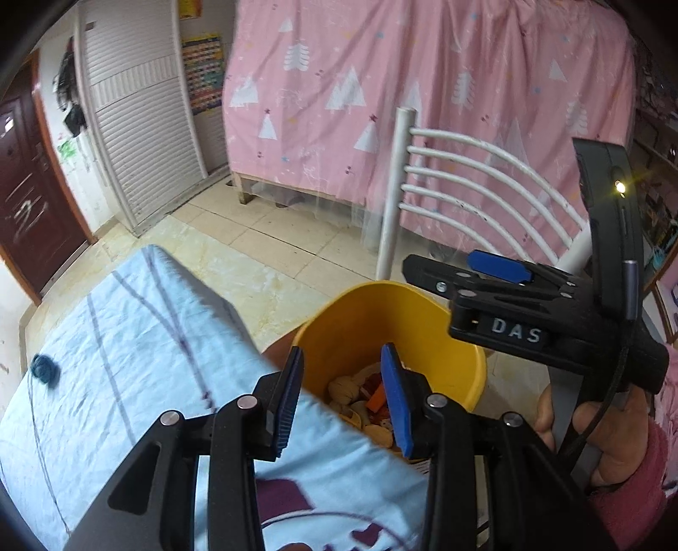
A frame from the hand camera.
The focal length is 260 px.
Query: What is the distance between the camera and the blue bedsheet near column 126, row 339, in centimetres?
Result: Somewhere near 17.5 cm.
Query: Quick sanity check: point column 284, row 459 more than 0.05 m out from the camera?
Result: Yes.
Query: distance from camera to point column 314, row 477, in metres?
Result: Depth: 0.125 m.
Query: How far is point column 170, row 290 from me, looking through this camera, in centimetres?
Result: Roughly 21.2 cm.
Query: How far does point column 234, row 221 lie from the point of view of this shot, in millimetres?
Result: Estimated at 1526 mm.
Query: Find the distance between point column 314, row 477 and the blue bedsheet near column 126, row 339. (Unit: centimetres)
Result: My estimate is 19.7 cm.
